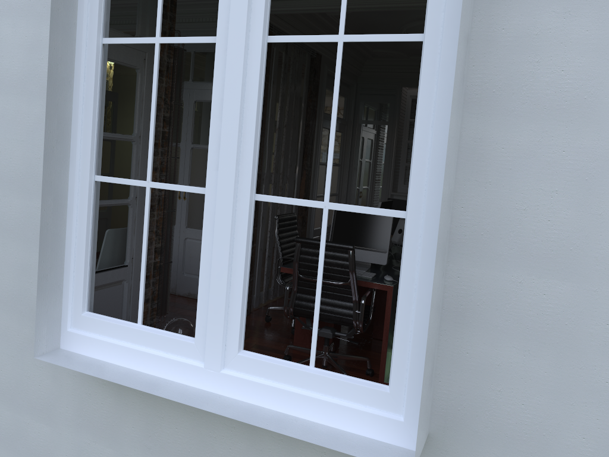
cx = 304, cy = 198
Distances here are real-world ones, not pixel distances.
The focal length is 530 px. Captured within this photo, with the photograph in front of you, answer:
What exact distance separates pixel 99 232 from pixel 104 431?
1.41 meters

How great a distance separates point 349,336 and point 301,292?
47cm

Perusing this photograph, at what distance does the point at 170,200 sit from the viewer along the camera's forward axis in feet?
12.8

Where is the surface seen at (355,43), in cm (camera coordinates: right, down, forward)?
(62, -187, 633)

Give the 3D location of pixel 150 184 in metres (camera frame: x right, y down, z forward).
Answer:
(-0.59, -0.06, 2.03)

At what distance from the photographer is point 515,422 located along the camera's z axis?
1638mm

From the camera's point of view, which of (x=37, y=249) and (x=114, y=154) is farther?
(x=114, y=154)

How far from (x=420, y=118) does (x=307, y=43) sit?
4.31 m

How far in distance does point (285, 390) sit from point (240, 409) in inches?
6.7

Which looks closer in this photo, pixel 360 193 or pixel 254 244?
pixel 254 244

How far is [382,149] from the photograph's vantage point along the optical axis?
910cm

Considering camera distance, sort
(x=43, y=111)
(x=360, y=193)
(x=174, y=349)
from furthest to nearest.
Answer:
(x=360, y=193) → (x=43, y=111) → (x=174, y=349)

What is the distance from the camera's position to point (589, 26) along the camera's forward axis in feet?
5.00

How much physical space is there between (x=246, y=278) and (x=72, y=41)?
1170mm

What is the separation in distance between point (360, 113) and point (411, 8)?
11.2 feet

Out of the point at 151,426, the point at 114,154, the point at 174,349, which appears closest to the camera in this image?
the point at 174,349

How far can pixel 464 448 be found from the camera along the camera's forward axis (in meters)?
1.70

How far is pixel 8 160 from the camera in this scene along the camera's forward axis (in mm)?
2463

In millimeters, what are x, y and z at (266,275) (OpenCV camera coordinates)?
(-401, 795, 5502)

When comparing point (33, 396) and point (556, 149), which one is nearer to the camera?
point (556, 149)

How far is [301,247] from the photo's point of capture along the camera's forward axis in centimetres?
363

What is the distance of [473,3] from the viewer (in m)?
1.63

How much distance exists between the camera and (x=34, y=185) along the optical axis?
94.6 inches
